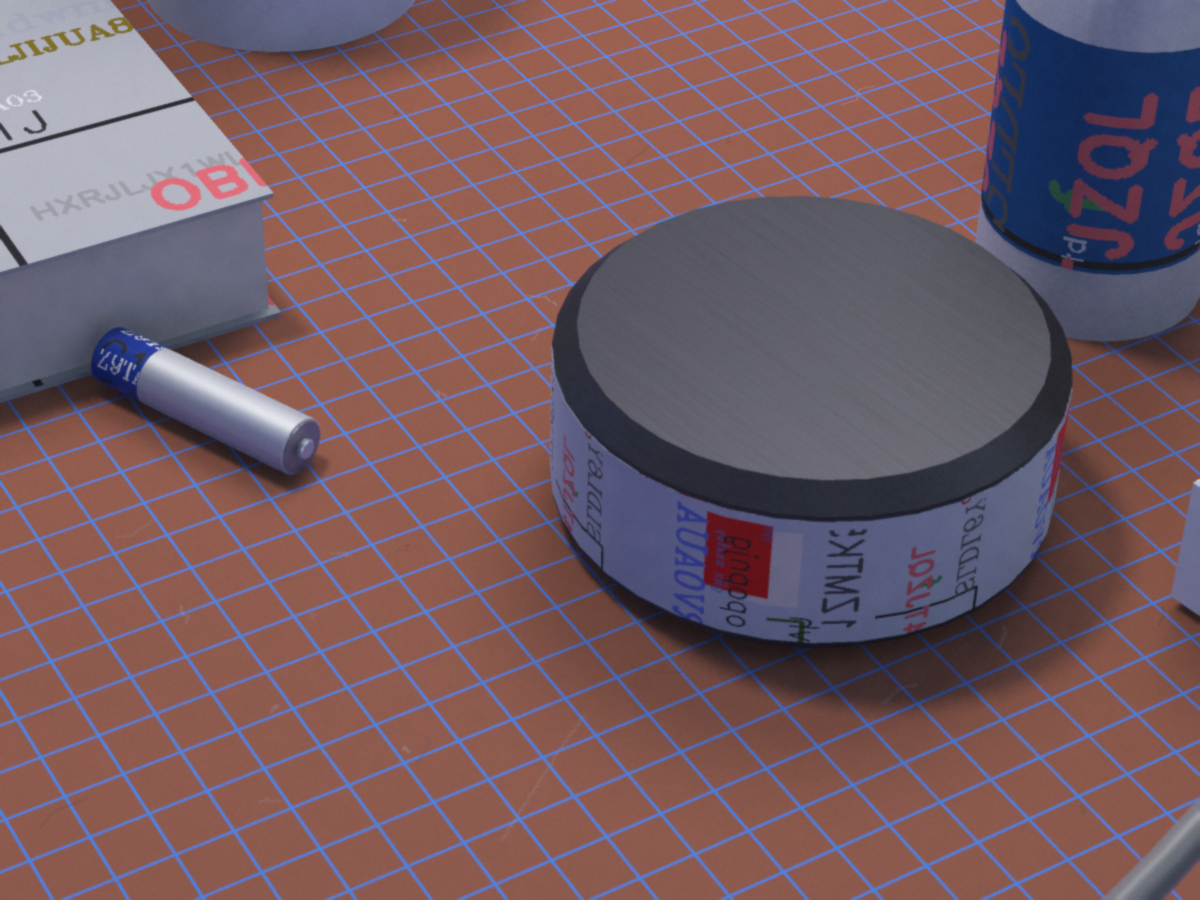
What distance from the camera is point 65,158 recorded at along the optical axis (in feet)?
1.674

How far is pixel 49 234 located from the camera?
49.2 centimetres

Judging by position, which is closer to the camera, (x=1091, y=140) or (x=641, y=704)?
(x=641, y=704)

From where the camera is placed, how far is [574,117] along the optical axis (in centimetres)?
57.5

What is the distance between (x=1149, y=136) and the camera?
1.613 feet

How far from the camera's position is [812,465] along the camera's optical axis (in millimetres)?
435

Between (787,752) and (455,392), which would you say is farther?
(455,392)

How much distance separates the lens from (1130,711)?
0.445 metres

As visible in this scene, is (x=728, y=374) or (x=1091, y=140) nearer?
(x=728, y=374)

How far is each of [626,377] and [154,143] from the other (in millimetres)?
115

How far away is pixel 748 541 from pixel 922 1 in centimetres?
21.4

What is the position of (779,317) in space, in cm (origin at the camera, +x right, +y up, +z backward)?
(2.9, 2.2, -46.4)

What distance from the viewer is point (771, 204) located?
490 millimetres

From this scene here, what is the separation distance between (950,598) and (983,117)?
15.9cm

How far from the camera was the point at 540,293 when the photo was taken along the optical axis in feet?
1.731

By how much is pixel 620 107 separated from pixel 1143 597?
0.555 feet

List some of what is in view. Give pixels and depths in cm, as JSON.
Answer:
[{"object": "can", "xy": [807, 420], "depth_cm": 44.3}]

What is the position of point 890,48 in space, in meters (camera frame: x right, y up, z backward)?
(0.061, 0.085, -0.598)
